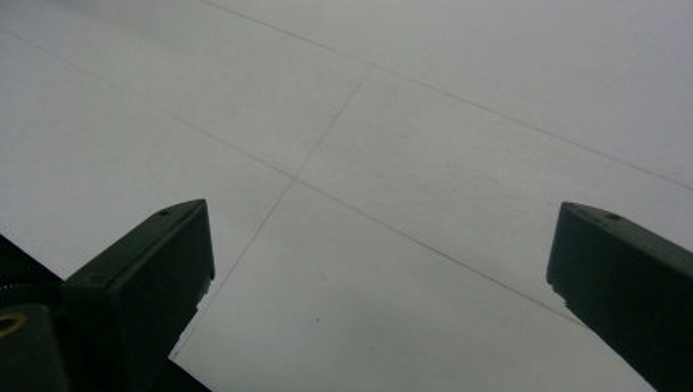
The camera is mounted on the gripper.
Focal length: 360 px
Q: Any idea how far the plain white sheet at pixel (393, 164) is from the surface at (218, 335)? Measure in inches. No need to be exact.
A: The distance is about 5 inches.
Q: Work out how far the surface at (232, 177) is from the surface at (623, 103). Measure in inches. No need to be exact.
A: Approximately 9 inches.
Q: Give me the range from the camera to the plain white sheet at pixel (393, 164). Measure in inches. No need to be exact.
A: 8 inches.
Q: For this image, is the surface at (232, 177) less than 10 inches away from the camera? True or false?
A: true
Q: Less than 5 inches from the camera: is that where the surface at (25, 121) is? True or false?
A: false
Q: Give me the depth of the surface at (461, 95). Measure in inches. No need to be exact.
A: Somewhere near 9 inches.
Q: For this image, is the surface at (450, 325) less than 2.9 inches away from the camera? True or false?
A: false
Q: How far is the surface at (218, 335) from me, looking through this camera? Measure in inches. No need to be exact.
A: Roughly 7 inches from the viewpoint.
